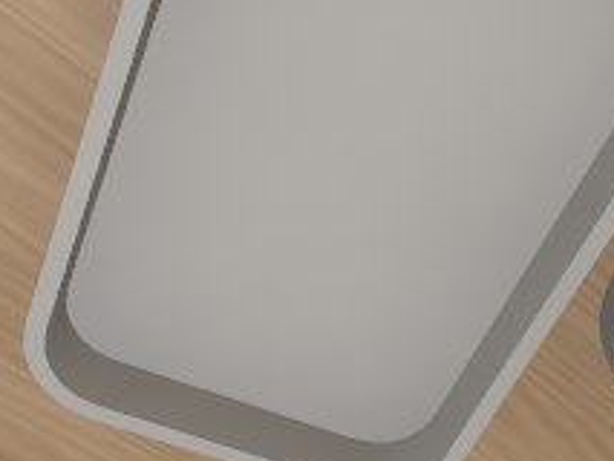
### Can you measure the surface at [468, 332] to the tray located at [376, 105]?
Roughly 6.5 centimetres.

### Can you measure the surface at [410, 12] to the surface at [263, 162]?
Roughly 4.7 centimetres.

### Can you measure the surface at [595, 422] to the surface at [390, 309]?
Roughly 6.9 centimetres.

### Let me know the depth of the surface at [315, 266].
Roughly 21.5 centimetres.

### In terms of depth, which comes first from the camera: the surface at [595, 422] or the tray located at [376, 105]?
The tray located at [376, 105].

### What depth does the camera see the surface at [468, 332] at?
Roughly 22.2 centimetres.

